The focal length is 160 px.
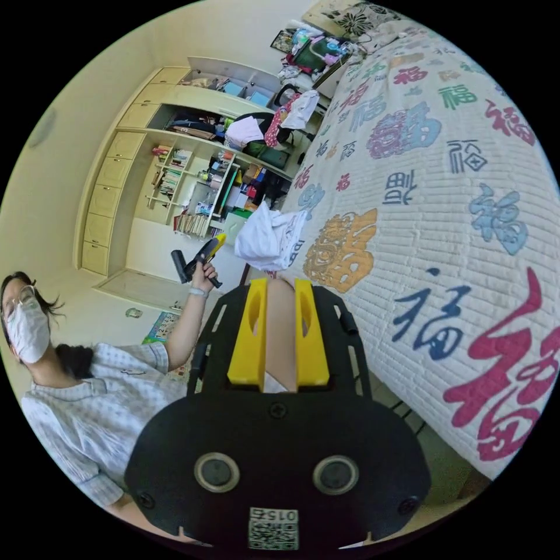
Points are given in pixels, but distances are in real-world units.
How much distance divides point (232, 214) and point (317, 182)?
5.125 ft

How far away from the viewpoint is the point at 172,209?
1.780m

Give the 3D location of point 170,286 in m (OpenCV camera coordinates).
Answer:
(-1.541, 0.038, 1.969)

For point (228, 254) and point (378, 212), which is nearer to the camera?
point (378, 212)

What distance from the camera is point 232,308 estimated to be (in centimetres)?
9.1

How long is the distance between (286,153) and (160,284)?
2.363 meters

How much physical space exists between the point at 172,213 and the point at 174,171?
0.574 meters

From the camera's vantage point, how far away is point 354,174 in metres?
0.262

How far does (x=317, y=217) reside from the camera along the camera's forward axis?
35.4 cm

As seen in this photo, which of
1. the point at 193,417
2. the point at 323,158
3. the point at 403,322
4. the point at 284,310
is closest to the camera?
the point at 193,417

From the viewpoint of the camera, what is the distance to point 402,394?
0.126m

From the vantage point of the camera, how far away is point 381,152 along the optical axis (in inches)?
7.87

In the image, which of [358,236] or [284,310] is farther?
[284,310]

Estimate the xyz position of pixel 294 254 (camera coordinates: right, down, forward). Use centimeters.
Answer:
(3.3, -7.2, 38.9)

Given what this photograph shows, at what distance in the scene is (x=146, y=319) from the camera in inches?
46.98

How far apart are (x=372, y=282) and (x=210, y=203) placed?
1.996 m

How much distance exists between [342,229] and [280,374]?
0.274m

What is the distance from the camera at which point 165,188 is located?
158.3 cm

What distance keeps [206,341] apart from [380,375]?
0.198 m

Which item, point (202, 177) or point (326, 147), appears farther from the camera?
point (202, 177)

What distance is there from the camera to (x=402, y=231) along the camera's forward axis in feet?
0.529

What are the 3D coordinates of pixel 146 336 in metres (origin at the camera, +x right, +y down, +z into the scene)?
(-1.086, 0.422, 1.019)

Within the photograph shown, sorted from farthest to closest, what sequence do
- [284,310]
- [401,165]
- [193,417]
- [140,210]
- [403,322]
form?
[140,210]
[284,310]
[401,165]
[403,322]
[193,417]
